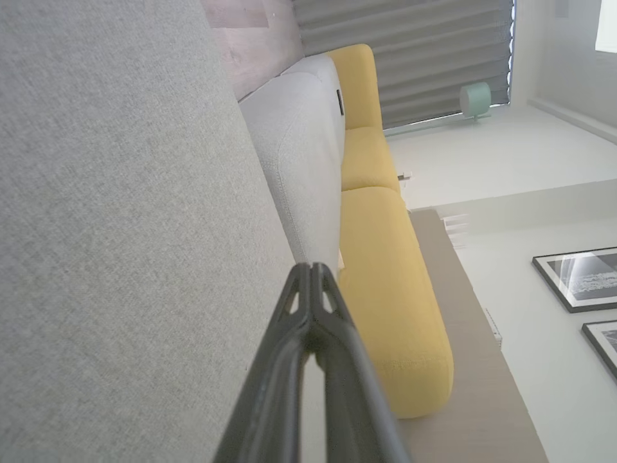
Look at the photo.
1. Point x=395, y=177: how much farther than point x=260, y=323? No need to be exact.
1.6 m
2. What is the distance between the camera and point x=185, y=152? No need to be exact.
0.2 m
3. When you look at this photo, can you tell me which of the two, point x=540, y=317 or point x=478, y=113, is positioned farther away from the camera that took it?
Point x=478, y=113
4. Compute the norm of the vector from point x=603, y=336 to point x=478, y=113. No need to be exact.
2.4 m
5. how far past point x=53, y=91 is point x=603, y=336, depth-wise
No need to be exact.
1.1 m
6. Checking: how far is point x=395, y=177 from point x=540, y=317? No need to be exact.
1.1 m
